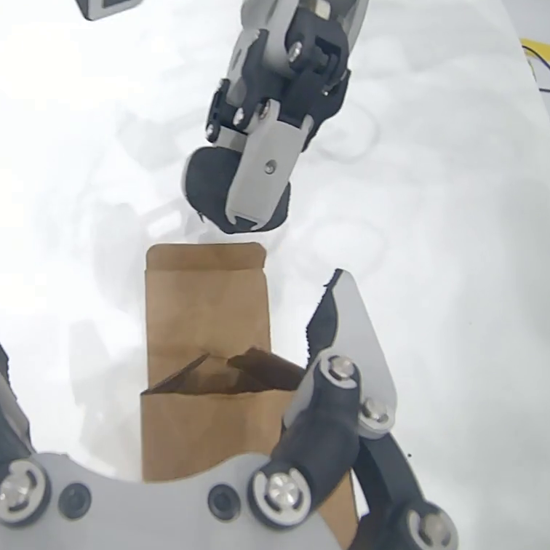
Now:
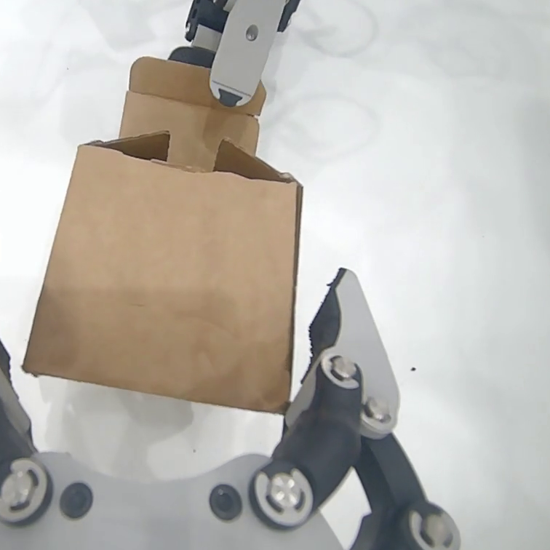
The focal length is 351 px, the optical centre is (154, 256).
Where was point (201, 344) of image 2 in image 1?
hidden
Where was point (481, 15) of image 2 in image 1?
[476, 103]
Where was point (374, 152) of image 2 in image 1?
[382, 254]
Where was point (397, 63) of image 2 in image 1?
[399, 163]
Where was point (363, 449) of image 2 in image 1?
on the gripper
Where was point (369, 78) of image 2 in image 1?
[374, 180]
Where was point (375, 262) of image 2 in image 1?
hidden
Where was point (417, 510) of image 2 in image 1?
on the gripper
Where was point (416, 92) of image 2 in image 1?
[418, 191]
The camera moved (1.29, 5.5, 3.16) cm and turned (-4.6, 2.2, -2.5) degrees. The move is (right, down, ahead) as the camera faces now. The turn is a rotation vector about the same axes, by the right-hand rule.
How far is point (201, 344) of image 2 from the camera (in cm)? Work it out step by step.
In image 1: hidden, so can't triangulate
Estimated depth ≈ 10.6 cm
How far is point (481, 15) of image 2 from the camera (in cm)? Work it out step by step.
In image 1: (476, 103)
Lens distortion: too large to triangulate
Estimated depth ≈ 28.0 cm
